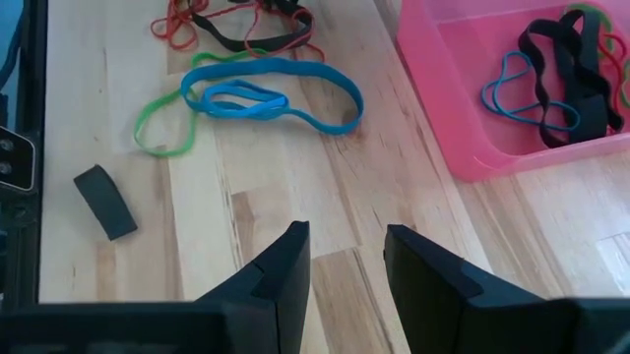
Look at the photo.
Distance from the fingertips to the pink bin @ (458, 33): 29.3 cm.
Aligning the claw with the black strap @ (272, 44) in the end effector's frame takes 5.5 cm left and 6.8 cm up.
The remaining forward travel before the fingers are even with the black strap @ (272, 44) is 22.4 cm.
